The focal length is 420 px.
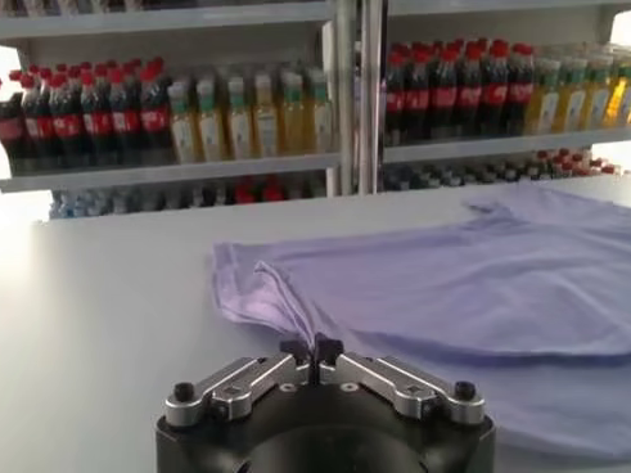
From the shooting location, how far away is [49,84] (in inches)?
38.20

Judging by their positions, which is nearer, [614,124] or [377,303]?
[377,303]

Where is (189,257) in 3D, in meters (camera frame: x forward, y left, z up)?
(0.472, 0.144, -0.024)

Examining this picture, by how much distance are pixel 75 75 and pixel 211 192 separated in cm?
48.5

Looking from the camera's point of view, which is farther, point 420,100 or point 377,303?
point 420,100

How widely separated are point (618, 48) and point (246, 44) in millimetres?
1105

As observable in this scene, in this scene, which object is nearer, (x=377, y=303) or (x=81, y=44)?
(x=377, y=303)

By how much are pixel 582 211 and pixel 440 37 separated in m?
1.01

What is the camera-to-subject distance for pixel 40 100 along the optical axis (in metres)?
0.96

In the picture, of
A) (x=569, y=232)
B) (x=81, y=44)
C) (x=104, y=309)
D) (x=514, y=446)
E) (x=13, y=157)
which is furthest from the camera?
(x=81, y=44)

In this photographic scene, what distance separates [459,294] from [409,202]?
0.743ft

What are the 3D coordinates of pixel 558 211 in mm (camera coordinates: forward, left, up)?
(563, -312, 32)

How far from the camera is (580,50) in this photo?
131.2 centimetres

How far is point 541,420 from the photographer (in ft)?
0.91

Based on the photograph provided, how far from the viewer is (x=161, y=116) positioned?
3.362 feet

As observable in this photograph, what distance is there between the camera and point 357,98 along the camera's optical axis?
0.98 meters

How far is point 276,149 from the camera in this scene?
43.57 inches

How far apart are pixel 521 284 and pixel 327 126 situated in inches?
30.79

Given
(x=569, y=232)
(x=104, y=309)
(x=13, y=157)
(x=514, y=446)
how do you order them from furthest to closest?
(x=13, y=157), (x=569, y=232), (x=104, y=309), (x=514, y=446)

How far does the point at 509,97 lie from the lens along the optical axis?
1168mm

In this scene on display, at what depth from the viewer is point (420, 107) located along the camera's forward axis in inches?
44.60

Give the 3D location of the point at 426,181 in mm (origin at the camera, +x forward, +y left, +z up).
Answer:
(1298, -330, 165)

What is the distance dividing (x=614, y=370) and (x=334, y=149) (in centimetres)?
88.9
